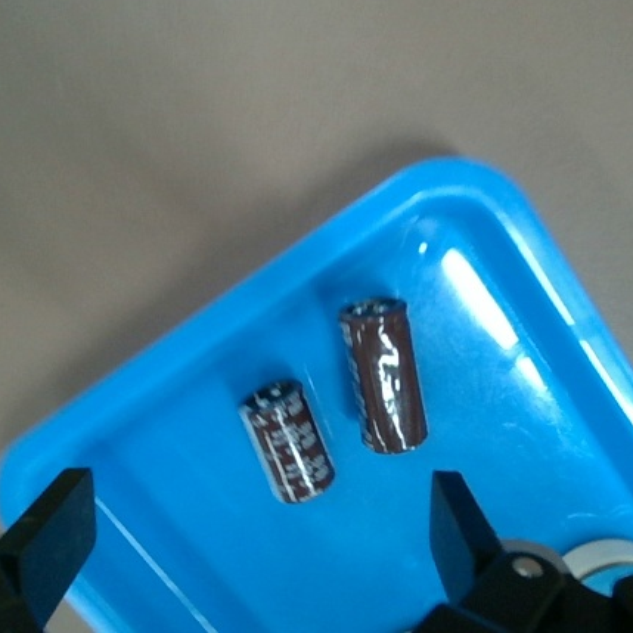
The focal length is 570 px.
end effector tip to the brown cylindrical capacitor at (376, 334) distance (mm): 88
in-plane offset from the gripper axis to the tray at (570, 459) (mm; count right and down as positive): 139, 29
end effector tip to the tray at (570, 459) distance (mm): 175
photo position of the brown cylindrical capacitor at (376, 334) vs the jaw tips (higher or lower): higher
